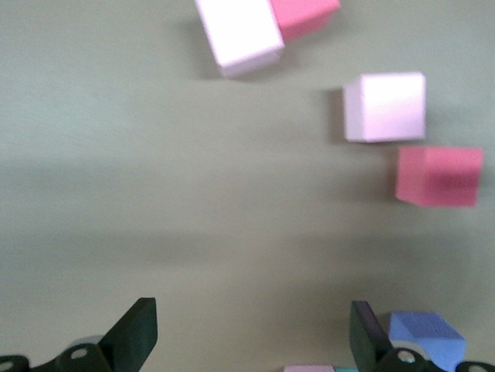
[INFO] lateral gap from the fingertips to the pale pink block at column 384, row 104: 114 mm to the right
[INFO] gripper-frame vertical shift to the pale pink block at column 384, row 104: 132 mm up
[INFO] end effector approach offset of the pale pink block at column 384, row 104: 157 mm
